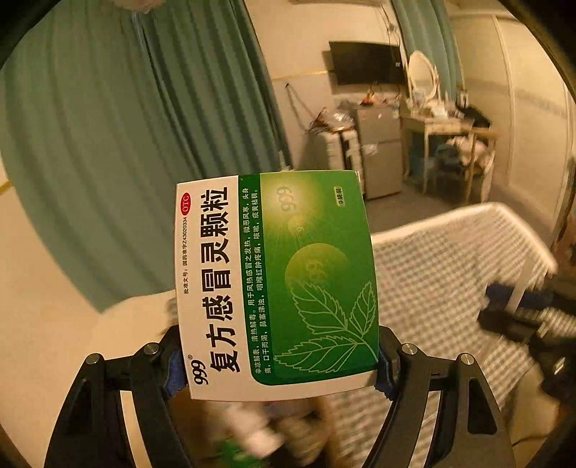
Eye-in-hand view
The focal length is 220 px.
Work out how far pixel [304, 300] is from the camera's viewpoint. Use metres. 0.08 metres.
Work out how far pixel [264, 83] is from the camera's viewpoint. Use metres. 1.44 metres.
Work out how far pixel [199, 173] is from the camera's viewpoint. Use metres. 1.81 metres.
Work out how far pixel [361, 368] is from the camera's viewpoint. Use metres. 0.08 metres.
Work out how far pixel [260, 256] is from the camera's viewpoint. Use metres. 0.09 metres.
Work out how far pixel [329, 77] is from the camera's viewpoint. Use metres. 1.43 metres.
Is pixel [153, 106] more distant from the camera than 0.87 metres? yes
